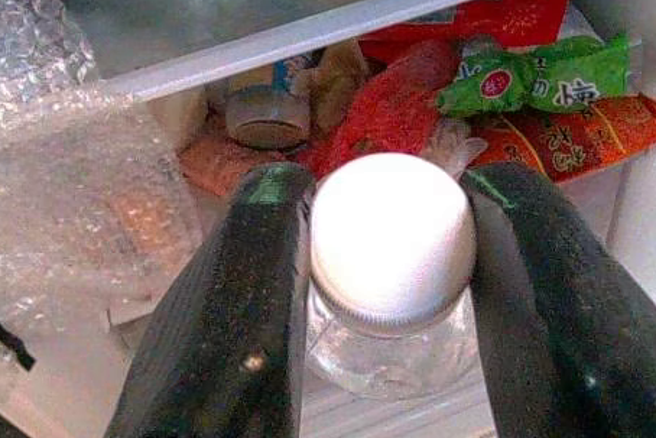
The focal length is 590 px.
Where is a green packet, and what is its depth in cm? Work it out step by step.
Position in the image: (561, 77)
Endpoints: (456, 79), (629, 72)
Span in pixels = sqrt((629 - 456)^2 + (79 - 72)^2) = 173 px
Real span: about 13.8 cm
Depth = focal length * real span / span in pixels = 590 * 13.8 / 173 = 47.1 cm
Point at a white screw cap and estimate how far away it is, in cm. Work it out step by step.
Position in the image: (393, 229)
Endpoints: (393, 153), (393, 334)
Span in pixels = 334 - 153 = 181 px
Real span: about 2.8 cm
Depth = focal length * real span / span in pixels = 590 * 2.8 / 181 = 9.1 cm
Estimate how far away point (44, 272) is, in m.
0.33
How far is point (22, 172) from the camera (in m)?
0.26
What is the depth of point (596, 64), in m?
0.47
